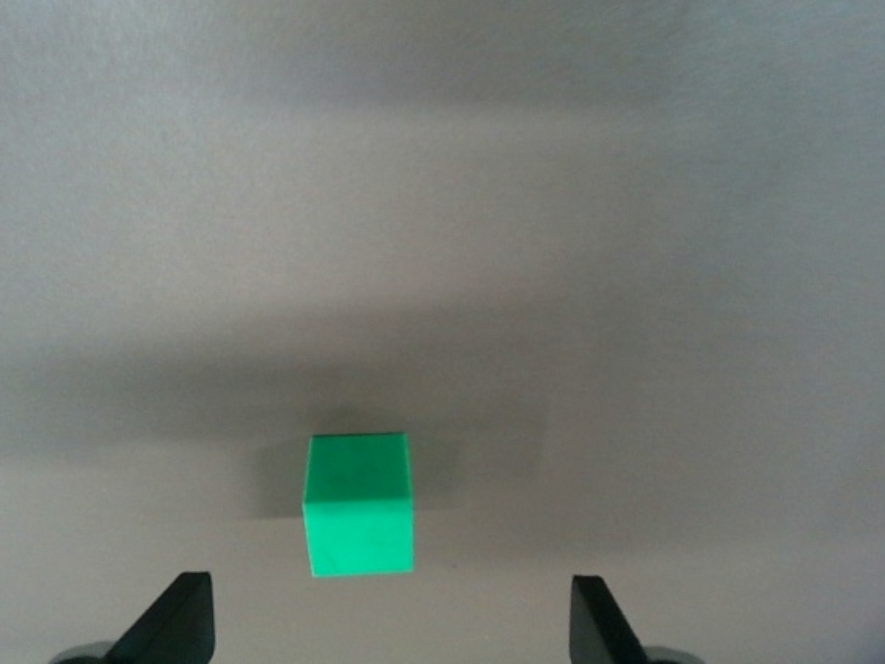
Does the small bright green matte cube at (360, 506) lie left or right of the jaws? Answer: Left
